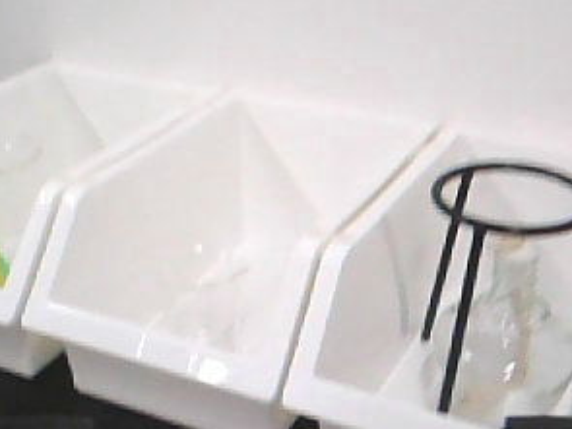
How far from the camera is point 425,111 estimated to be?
2.047 feet

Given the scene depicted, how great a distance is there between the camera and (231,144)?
26.19 inches

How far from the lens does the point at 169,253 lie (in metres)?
0.618

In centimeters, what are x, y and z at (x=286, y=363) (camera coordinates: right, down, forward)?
(0.0, 7.2, 46.2)

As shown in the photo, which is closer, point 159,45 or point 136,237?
point 136,237

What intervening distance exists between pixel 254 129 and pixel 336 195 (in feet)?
0.242

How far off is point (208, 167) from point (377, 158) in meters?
0.113

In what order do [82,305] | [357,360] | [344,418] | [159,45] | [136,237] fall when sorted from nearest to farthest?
[344,418], [357,360], [82,305], [136,237], [159,45]

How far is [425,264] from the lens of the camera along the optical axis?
22.92 inches

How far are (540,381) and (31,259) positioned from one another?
0.923 feet

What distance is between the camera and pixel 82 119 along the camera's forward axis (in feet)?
2.404

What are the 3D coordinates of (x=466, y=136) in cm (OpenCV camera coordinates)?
(11.4, -4.9, 60.8)

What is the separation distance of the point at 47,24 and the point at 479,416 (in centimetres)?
44.1

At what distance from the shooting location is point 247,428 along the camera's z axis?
503 millimetres

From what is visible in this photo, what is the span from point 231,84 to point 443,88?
0.512 feet

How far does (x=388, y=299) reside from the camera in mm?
538

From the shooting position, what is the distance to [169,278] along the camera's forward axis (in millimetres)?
620

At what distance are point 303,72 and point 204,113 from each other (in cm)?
7.4

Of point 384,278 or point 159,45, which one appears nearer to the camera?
point 384,278

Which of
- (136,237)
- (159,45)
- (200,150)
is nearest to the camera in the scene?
(136,237)

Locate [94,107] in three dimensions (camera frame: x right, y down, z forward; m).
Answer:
(-0.144, -0.080, 0.727)

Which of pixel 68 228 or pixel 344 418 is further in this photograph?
pixel 68 228

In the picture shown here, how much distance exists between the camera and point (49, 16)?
0.730 meters
